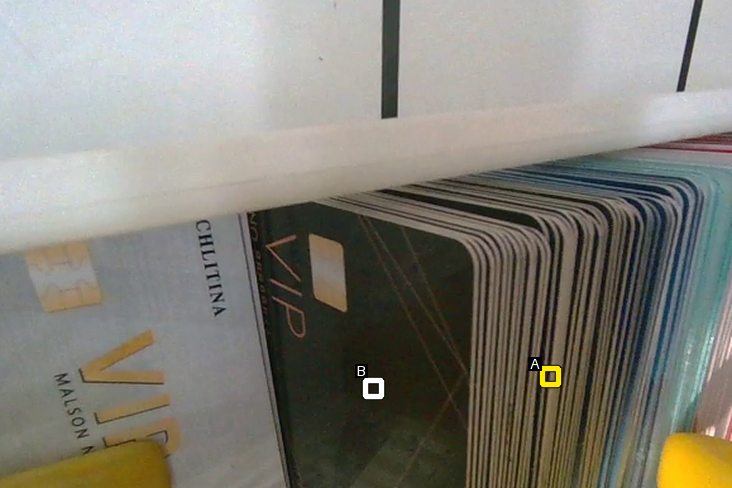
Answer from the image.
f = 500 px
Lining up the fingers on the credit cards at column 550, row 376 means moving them two centimetres to the right and three centimetres up.
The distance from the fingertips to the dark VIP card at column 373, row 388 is three centimetres.
